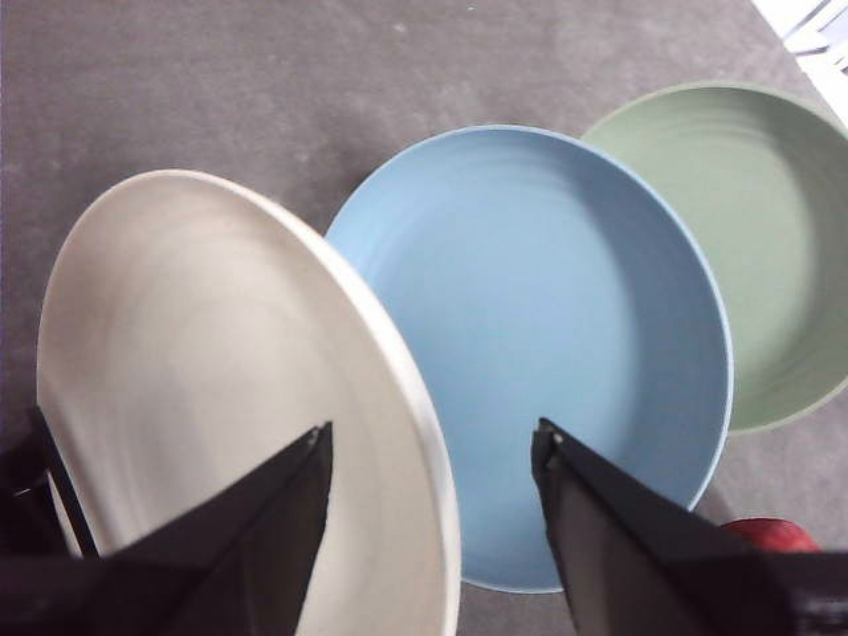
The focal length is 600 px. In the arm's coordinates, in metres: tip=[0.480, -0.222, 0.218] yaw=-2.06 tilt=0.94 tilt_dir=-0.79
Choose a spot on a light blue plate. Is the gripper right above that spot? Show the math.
Light blue plate: pixel (546, 290)
Spot straight below the gripper: (409, 460)
Gap right in the picture ≈ 0.082 m
Gap up in the picture ≈ 0.101 m
Picture right, in the arm's axes = (cos(yaw), sin(yaw)) = (cos(-2.06), sin(-2.06)) = (-0.470, -0.883)
Picture up, in the arm's axes = (-sin(yaw), cos(yaw)) = (0.883, -0.470)
Move = gap right × picture right + gap up × picture up = 0.082 × (-0.470, -0.883) + 0.101 × (0.883, -0.470) = (0.051, -0.120) m
New position = tip + move = (0.480, -0.222) + (0.051, -0.120) = (0.531, -0.342) m
Length of the move = √(0.051² + (-0.120)²) = 0.130 m
Lined up (within 0.02 m)? 0.130 ≥ 0.02, so no
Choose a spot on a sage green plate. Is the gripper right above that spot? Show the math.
Sage green plate: pixel (749, 166)
Spot straight below the gripper: (409, 460)
Gap right in the picture ≈ 0.210 m
Gap up in the picture ≈ 0.200 m
Picture right, in the arm's axes = (cos(yaw), sin(yaw)) = (cos(-2.06), sin(-2.06)) = (-0.470, -0.883)
Picture up, in the arm's axes = (-sin(yaw), cos(yaw)) = (0.883, -0.470)
Move = gap right × picture right + gap up × picture up = 0.210 × (-0.470, -0.883) + 0.200 × (0.883, -0.470) = (0.078, -0.279) m
New position = tip + move = (0.480, -0.222) + (0.078, -0.279) = (0.558, -0.501) m
Length of the move = √(0.078² + (-0.279)²) = 0.290 m
Lined up (within 0.02 m)? 0.290 ≥ 0.02, so no
